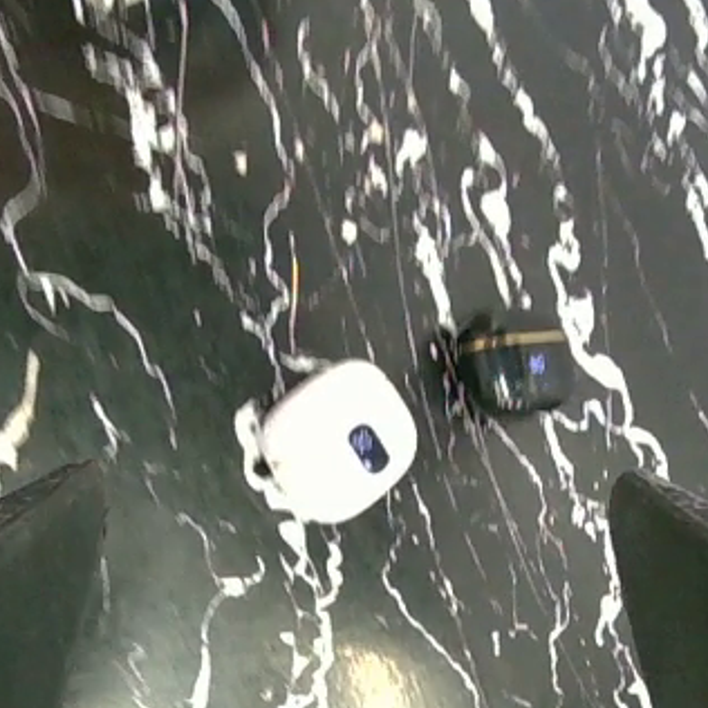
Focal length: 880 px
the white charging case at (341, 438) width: 51mm
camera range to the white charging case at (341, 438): 286mm
